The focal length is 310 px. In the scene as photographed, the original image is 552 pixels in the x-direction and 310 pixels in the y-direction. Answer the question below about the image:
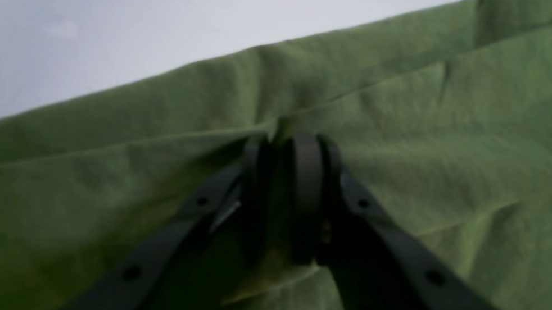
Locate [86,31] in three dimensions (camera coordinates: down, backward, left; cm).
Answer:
(-4.2, -10.8, 6.4)

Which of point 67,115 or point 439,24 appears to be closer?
point 67,115

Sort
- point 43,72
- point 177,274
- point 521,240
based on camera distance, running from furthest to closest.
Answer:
1. point 521,240
2. point 43,72
3. point 177,274

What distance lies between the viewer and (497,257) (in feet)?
0.480

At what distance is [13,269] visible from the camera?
0.099 m

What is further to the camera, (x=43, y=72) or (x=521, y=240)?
(x=521, y=240)

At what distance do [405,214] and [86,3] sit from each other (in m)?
0.140

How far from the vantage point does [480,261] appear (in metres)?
0.146

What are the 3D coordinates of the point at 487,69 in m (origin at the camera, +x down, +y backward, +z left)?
(-0.043, -0.153, -0.106)

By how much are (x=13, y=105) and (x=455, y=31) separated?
7.36 inches

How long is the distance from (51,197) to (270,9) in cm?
10.7

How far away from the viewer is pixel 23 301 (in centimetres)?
9.4

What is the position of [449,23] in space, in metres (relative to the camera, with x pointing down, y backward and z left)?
(-0.064, -0.150, -0.084)

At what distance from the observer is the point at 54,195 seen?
0.348 ft

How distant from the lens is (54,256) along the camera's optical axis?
10.2cm

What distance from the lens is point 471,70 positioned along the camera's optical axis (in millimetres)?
150

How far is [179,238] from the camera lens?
0.228 feet

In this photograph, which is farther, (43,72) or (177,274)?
(43,72)

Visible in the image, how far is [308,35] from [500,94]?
107 mm

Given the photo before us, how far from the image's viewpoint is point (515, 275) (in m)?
0.145

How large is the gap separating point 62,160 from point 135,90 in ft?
0.114

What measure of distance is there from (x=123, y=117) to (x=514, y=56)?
0.616 feet

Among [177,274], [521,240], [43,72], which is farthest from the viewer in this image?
[521,240]
